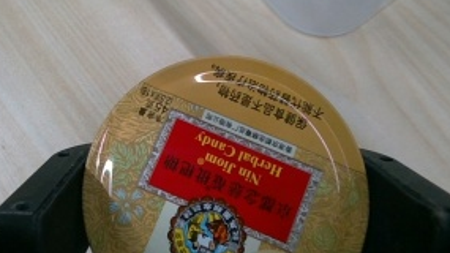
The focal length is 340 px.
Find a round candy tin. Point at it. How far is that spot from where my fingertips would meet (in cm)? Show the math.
Where the fingertips would meet: pixel (211, 158), depth ≈ 11.2 cm
Round candy tin: pixel (225, 198), depth ≈ 7.8 cm
Forward = object depth − fingertip depth = 7.8 − 11.2 = -3.4 cm
Right of the fingertips ≈ 0.0 cm
Down from the fingertips ≈ 0.7 cm
Total distance = √(forward² + right² + down²) = √((-3.4)² + 0.0² + 0.7²) = 3.5 cm
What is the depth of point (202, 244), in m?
0.077
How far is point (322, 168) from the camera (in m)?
0.078
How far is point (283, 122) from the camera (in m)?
0.080
